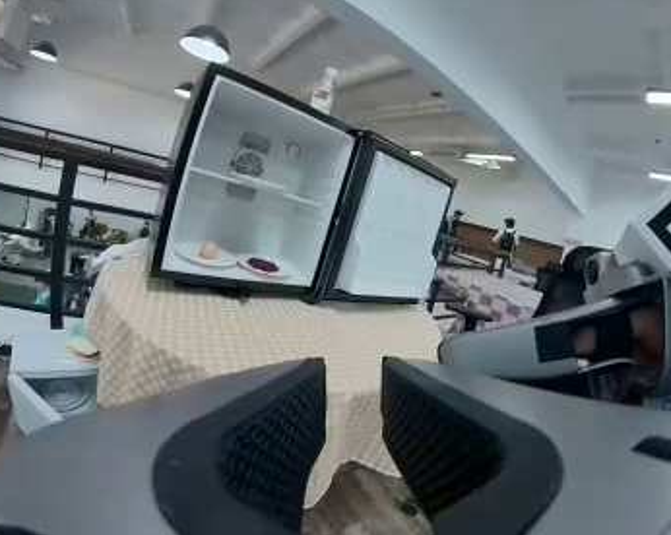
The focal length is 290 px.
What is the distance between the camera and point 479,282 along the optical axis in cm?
197.9

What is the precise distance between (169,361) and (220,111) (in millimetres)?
636

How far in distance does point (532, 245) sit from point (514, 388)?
5.96m

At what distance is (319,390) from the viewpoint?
0.11m

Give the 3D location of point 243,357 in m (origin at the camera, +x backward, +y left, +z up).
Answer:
(-0.504, 0.159, -0.160)

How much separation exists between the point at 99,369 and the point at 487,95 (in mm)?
2966

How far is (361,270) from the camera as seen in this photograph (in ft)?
2.57

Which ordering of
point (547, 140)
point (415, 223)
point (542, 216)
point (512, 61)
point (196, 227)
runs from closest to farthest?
point (196, 227) < point (415, 223) < point (512, 61) < point (547, 140) < point (542, 216)

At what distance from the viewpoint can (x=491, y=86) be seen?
2.10 metres

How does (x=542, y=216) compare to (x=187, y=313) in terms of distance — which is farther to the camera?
(x=542, y=216)

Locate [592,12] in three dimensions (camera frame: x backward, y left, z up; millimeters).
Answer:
(-1610, -2606, 2426)

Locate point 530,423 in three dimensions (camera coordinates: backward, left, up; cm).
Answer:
(-6.2, -4.7, -4.1)

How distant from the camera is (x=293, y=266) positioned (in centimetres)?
86.7

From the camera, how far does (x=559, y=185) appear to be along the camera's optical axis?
348.4 cm

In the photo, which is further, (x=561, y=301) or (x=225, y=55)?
(x=225, y=55)

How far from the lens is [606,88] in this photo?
2549 millimetres

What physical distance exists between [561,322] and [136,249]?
37.50 inches

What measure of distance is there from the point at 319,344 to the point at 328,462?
0.23 metres

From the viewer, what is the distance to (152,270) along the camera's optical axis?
22.54 inches

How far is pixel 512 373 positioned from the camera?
143 millimetres

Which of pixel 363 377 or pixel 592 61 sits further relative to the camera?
pixel 592 61

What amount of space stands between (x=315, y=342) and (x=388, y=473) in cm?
35.4

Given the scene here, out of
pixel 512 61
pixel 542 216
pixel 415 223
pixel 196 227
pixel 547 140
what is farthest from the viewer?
pixel 542 216
